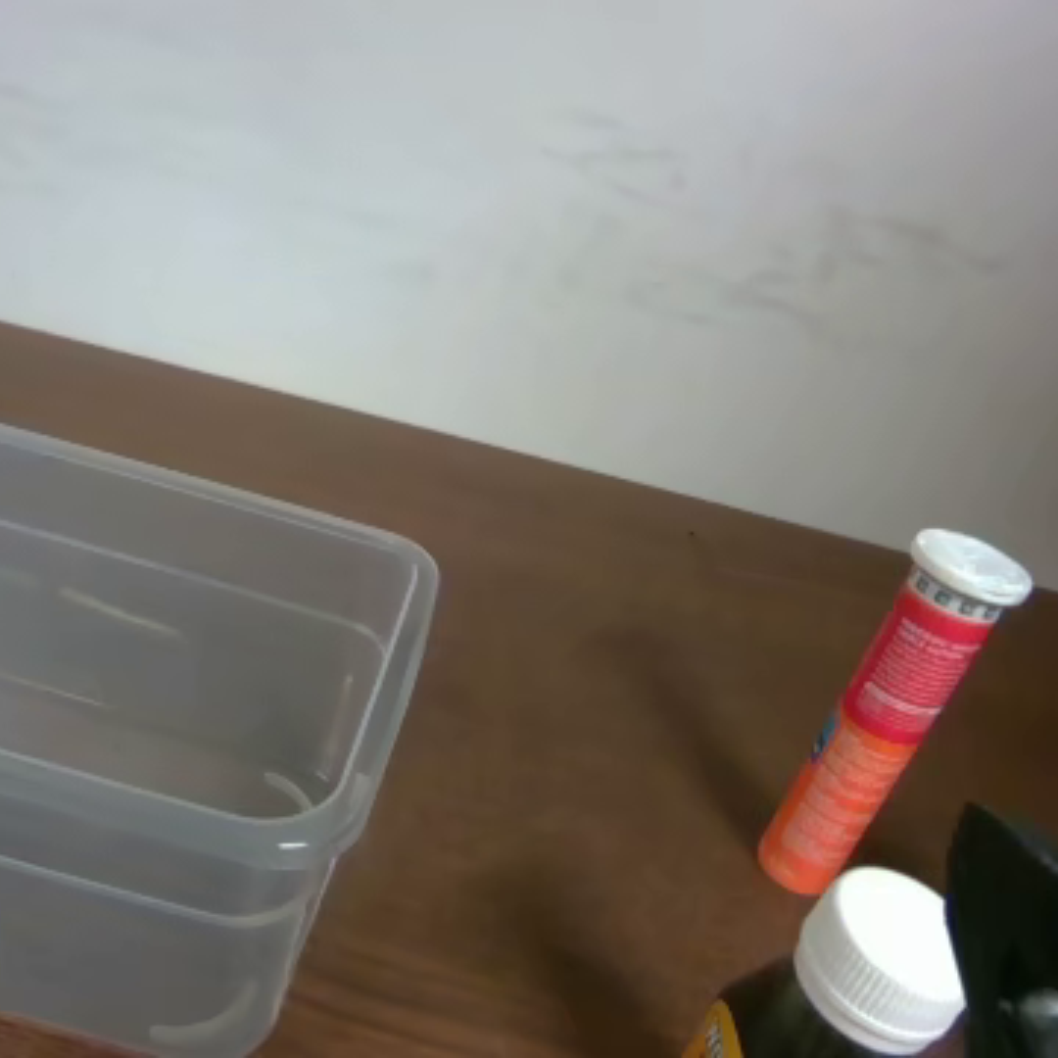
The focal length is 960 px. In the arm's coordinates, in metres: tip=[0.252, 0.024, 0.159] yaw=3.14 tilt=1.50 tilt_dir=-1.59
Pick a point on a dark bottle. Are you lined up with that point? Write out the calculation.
Dark bottle: pixel (850, 1000)
Spot straight below the gripper: below the image
Error right in the image: about 0.098 m
Error up in the image: about 0.047 m
Image right, in the arm's axes = (cos(yaw), sin(yaw)) = (cos(3.14), sin(3.14)) = (-1.000, 0.002)
Image up, in the arm's axes = (-sin(yaw), cos(yaw)) = (-0.002, -1.000)
Move = error right * image right + error up * image up = 0.098 * (-1.000, 0.002) + 0.047 * (-0.002, -1.000) = (-0.098, -0.047) m
Target = tip + move = (0.252, 0.024) + (-0.098, -0.047) = (0.154, -0.023) m
Distance to move = sqrt((-0.098)^2 + (-0.047)^2) = 0.109 m
Lined up (within 0.02 m)? 0.109 >= 0.02, so no
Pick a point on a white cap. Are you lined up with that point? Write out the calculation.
White cap: pixel (962, 559)
Spot straight below the gripper: below the image
Error right in the image: about 0.172 m
Error up in the image: about 0.175 m
Image right, in the arm's axes = (cos(yaw), sin(yaw)) = (cos(3.14), sin(3.14)) = (-1.000, 0.002)
Image up, in the arm's axes = (-sin(yaw), cos(yaw)) = (-0.002, -1.000)
Move = error right * image right + error up * image up = 0.172 * (-1.000, 0.002) + 0.175 * (-0.002, -1.000) = (-0.172, -0.175) m
Target = tip + move = (0.252, 0.024) + (-0.172, -0.175) = (0.080, -0.151) m
Distance to move = sqrt((-0.172)^2 + (-0.175)^2) = 0.245 m
Lined up (within 0.02 m)? 0.245 >= 0.02, so no
